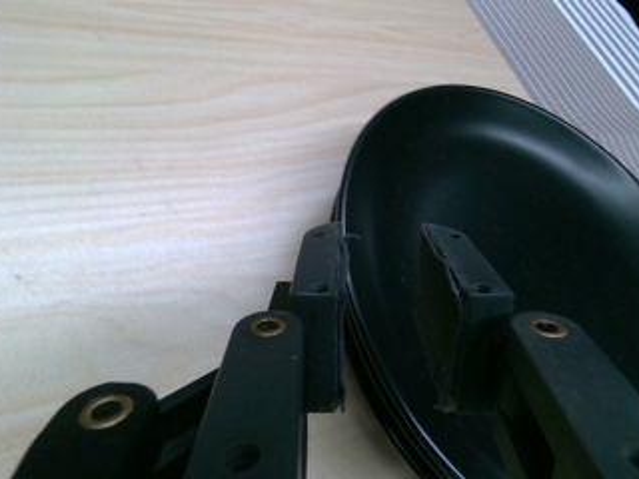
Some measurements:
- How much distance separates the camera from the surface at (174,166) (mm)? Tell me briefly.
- Looks like 199 mm.
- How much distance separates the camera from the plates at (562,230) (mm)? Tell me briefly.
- Looks like 227 mm.
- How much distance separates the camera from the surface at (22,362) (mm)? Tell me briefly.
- Looks like 145 mm.
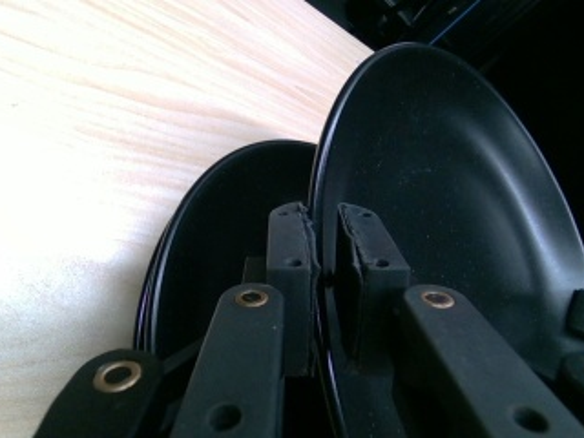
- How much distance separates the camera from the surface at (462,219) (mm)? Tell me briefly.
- Looks like 208 mm.
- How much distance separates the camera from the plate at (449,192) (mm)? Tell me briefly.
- Looks like 207 mm.
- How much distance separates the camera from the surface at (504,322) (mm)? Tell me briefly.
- Looks like 201 mm.
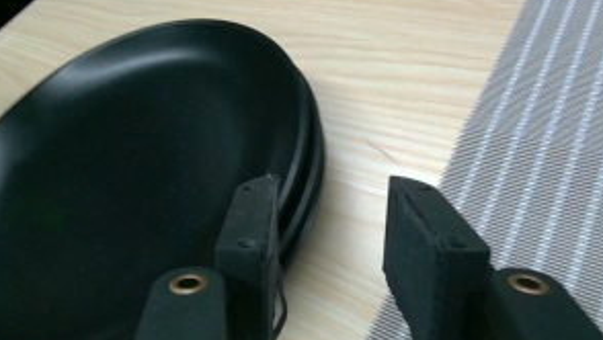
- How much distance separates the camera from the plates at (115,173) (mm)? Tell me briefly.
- Looks like 264 mm.
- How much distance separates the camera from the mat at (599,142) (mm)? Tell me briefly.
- Looks like 207 mm.
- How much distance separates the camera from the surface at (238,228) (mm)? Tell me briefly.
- Looks like 79 mm.
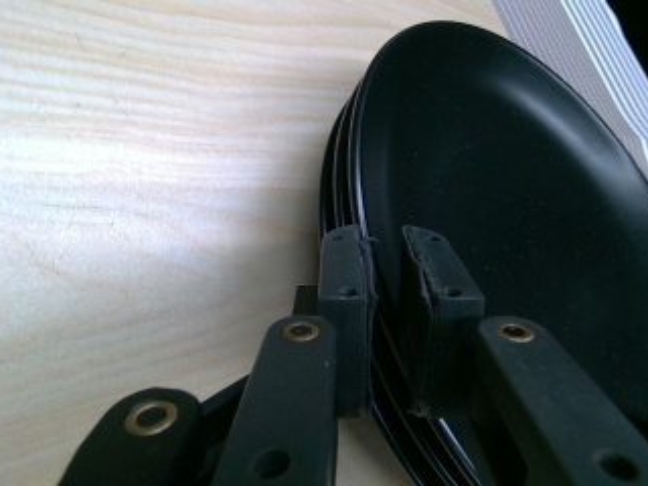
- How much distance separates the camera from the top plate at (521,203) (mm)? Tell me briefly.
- Looks like 205 mm.
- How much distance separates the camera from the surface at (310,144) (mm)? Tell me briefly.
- Looks like 181 mm.
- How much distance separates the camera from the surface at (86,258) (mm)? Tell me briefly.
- Looks like 122 mm.
